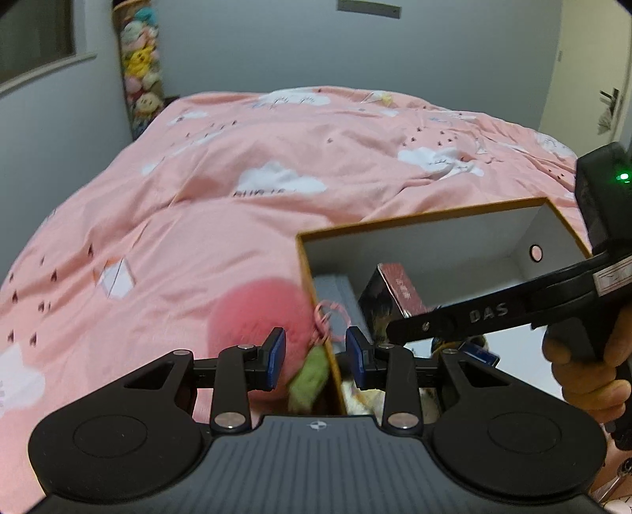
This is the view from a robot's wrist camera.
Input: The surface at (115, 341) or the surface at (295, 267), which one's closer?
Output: The surface at (115, 341)
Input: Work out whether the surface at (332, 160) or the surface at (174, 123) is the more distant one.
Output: The surface at (174, 123)
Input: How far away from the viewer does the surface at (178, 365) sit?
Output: ~84 mm
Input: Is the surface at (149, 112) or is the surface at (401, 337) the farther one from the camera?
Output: The surface at (149, 112)
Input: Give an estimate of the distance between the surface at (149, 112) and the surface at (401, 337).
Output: ~2124 mm
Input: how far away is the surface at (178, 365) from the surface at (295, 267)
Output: ~234 mm
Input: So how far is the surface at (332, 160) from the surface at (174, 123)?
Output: ~593 mm
